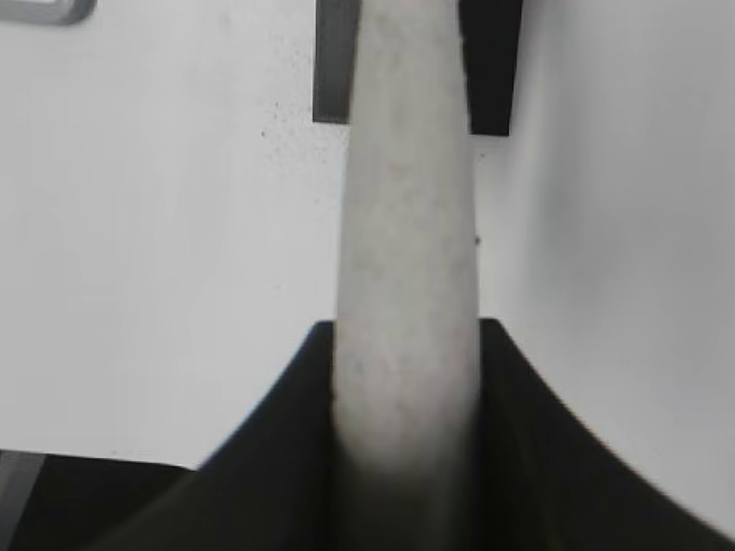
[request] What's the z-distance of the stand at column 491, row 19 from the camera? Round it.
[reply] Approximately 28 centimeters.
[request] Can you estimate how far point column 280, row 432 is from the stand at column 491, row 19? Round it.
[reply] The distance is about 23 centimeters.
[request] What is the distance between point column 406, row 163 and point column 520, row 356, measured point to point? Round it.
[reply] Around 3 centimeters, point to point.
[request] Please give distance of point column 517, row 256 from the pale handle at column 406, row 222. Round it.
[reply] Roughly 23 centimeters in a straight line.
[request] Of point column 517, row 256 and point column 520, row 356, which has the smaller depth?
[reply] Pretty sure it's point column 520, row 356.
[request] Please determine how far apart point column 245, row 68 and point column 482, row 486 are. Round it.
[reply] Just about 24 centimeters.
